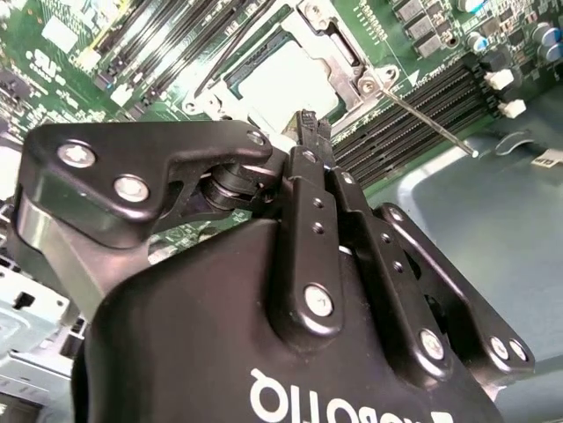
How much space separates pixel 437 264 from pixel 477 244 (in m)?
0.075

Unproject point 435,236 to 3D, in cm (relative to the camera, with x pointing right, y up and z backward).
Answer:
(8.4, -1.4, -18.7)

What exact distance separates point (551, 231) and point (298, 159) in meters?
0.117

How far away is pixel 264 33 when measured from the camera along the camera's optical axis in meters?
0.168

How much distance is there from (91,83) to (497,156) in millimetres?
224

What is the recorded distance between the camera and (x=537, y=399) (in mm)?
114

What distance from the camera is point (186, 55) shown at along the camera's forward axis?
0.174 m

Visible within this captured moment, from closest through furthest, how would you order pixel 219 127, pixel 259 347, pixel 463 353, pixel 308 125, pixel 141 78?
pixel 259 347, pixel 463 353, pixel 219 127, pixel 308 125, pixel 141 78

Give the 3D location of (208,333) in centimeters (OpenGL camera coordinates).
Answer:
(-1.2, -2.1, -6.0)

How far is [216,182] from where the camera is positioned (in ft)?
0.374

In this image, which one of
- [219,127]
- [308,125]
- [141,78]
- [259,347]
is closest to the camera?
[259,347]

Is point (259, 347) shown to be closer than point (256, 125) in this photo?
Yes

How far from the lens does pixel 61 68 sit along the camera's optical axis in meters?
0.180

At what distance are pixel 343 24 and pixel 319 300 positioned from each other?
5.59 inches

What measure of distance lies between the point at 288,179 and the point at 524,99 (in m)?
0.164

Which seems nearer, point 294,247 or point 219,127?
point 294,247

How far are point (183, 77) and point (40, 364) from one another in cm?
20.1

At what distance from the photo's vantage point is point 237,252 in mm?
79

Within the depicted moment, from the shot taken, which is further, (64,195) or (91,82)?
(91,82)

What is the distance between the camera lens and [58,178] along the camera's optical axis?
6.7 centimetres

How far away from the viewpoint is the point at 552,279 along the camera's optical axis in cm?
13.8

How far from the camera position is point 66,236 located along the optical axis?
71mm

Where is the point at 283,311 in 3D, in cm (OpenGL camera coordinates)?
(0.1, -1.9, -6.6)
